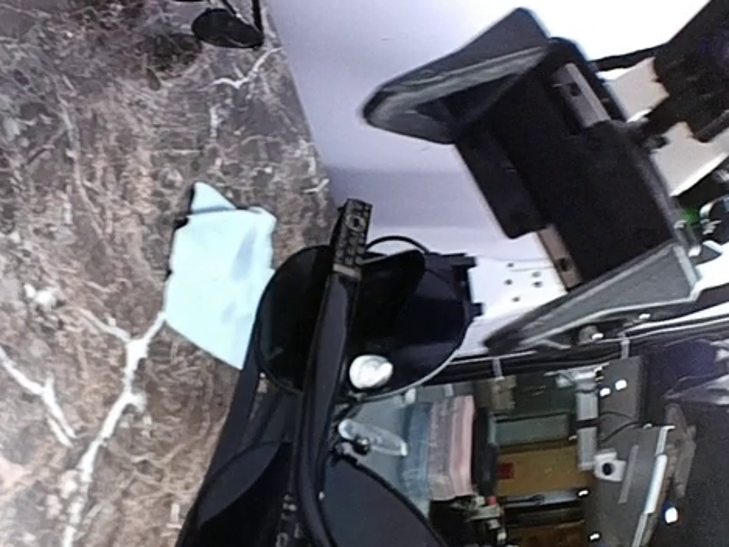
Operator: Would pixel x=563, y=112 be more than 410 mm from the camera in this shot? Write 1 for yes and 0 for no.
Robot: 0
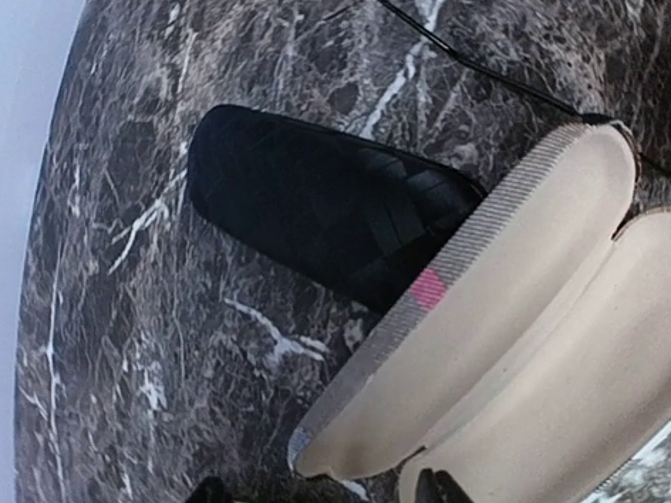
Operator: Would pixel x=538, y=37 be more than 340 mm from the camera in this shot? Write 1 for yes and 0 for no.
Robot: 0
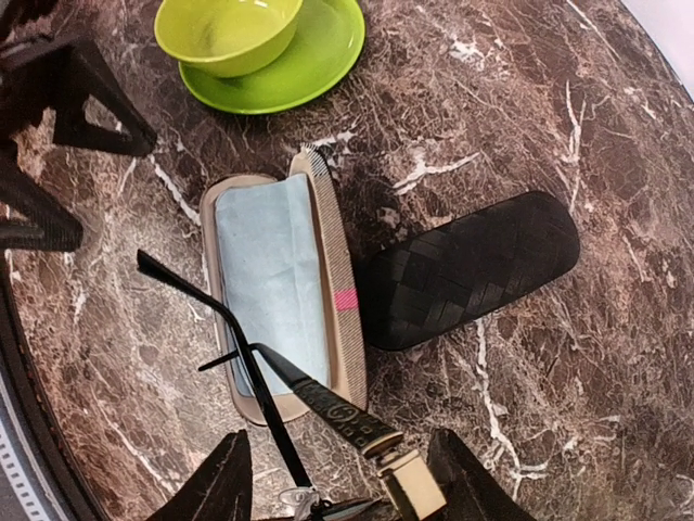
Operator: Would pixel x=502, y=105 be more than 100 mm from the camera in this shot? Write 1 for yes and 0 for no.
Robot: 1
